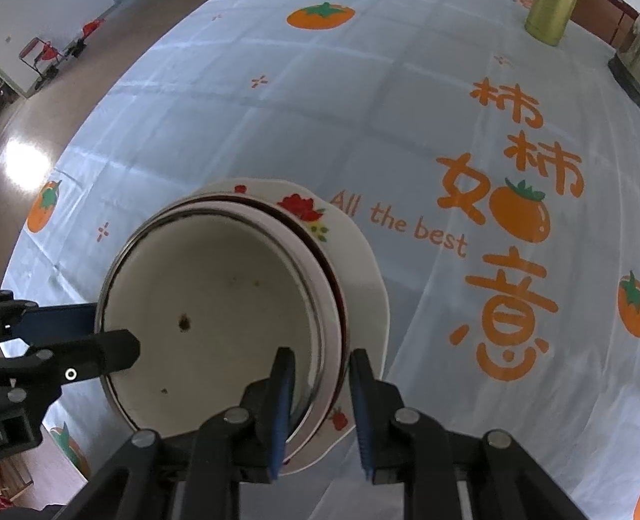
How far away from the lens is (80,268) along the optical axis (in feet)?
0.800

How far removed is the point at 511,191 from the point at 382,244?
119mm

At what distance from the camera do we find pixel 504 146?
0.220 m

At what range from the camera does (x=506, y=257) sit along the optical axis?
19.1cm

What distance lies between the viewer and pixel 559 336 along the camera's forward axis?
0.167m

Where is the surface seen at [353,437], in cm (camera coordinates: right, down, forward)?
(2.1, 11.2, 17.1)

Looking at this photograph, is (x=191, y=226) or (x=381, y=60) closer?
(x=191, y=226)

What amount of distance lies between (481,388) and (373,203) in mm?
149

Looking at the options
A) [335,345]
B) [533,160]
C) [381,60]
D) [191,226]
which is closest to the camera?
[335,345]

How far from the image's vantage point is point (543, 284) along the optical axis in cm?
18.1

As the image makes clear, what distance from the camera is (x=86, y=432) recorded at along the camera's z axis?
19.1cm

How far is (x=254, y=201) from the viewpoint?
0.127 m

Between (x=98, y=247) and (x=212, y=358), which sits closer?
(x=212, y=358)

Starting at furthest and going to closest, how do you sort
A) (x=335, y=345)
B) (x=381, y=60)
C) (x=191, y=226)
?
(x=381, y=60)
(x=191, y=226)
(x=335, y=345)

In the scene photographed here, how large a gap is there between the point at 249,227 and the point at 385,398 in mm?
82

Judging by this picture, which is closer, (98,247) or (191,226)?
(191,226)

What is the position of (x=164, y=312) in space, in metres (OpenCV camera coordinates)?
(-0.082, 0.026, 0.146)

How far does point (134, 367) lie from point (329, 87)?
0.278 metres

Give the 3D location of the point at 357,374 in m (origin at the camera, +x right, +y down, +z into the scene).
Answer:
(0.013, 0.040, 0.102)

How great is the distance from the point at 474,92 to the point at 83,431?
1.647 ft

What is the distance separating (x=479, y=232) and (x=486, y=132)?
10.3 cm

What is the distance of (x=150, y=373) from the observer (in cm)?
13.4

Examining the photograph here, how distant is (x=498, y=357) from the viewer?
171 mm
